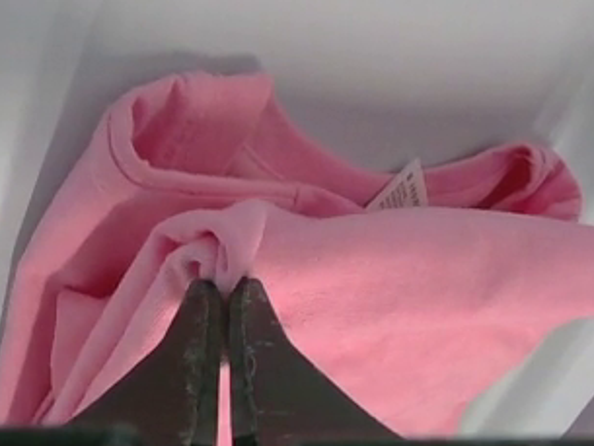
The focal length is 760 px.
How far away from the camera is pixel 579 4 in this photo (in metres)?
0.293

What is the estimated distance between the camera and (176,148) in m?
0.211

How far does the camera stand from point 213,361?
103mm

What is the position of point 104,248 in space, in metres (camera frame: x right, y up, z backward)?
(-0.052, -0.006, -0.202)

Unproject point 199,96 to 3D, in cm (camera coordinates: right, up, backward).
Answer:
(-2.7, 3.4, -20.0)

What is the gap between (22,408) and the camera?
8.54 inches

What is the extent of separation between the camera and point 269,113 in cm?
22.1

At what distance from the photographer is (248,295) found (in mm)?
132

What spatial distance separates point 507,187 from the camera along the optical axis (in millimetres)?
345

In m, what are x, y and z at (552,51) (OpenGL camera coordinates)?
(0.096, 0.066, -0.301)

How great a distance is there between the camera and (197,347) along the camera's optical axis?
0.105 metres

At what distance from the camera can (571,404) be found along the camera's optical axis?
728mm
